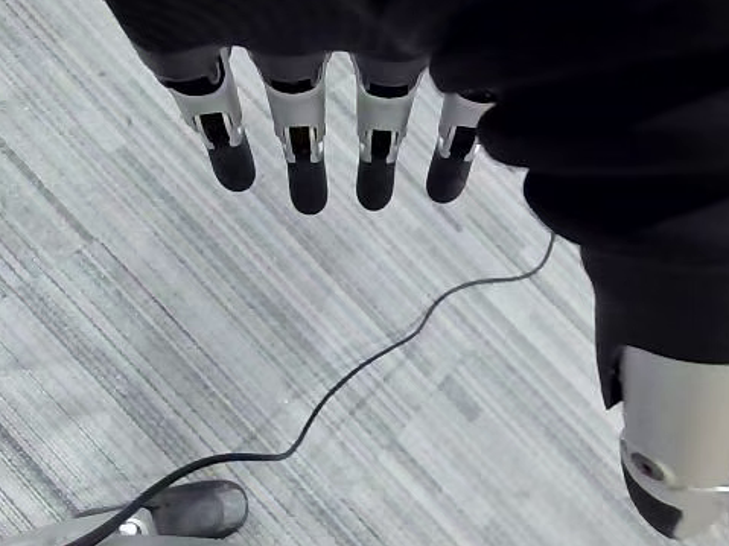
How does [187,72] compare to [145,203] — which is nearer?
[187,72]

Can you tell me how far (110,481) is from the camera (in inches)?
21.38

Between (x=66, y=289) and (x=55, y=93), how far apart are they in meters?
0.287

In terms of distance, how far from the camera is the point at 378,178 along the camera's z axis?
0.179 m

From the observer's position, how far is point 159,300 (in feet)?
2.017

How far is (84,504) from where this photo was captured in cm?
53.1

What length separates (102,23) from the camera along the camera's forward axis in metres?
0.717

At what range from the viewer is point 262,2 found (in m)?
0.067

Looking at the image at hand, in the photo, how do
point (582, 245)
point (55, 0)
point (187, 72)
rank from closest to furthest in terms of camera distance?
point (582, 245) → point (187, 72) → point (55, 0)

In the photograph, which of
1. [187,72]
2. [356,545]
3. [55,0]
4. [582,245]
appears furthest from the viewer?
[55,0]

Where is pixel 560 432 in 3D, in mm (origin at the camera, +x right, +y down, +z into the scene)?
(300, 244, 687)

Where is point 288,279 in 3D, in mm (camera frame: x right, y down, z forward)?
(-107, 9, 661)

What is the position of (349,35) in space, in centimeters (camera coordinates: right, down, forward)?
(-0.2, -3.6, 7.1)

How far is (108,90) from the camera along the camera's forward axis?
0.689 m

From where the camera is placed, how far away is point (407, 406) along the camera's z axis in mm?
643

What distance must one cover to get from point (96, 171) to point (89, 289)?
0.167 metres

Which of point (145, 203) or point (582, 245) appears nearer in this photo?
point (582, 245)

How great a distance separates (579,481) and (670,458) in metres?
0.725

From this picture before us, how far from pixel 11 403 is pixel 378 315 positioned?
441 millimetres

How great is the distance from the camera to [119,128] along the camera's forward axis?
0.674 m

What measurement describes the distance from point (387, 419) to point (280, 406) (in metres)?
0.144

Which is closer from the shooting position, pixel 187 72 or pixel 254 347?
pixel 187 72

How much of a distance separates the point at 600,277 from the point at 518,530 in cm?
69.6
